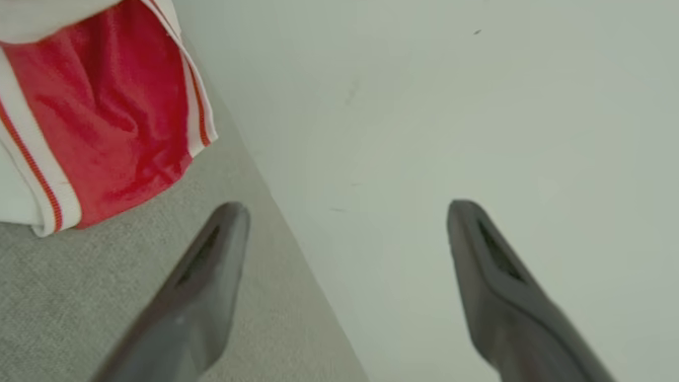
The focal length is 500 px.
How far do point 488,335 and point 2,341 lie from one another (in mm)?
152

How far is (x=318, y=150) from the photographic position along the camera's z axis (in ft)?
2.147

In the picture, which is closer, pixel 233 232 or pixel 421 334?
pixel 233 232

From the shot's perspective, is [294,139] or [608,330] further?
[608,330]

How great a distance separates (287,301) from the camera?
38.3 centimetres

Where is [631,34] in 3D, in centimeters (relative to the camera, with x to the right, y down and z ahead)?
(34.9, -18.6, 57.8)

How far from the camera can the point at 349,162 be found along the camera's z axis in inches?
26.20

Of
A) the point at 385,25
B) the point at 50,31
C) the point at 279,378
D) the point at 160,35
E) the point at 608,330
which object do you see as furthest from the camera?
the point at 608,330

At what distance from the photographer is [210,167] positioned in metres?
0.327

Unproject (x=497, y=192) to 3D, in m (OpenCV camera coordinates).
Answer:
(0.222, 0.001, 0.694)

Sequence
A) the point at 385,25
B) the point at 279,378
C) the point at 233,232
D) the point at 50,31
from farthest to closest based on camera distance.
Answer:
the point at 385,25
the point at 279,378
the point at 50,31
the point at 233,232

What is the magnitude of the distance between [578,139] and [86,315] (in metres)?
0.633

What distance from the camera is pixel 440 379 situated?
0.906m

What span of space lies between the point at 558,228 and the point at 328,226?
13.27 inches

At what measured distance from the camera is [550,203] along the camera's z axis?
2.311 feet

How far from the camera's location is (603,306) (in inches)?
31.65

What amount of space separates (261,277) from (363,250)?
406 millimetres

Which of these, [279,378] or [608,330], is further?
[608,330]

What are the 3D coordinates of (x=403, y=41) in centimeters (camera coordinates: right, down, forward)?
(7.7, -17.8, 58.0)

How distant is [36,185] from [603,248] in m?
0.769

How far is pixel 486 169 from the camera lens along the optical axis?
675mm

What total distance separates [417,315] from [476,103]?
0.373 meters

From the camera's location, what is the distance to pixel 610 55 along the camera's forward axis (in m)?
0.592
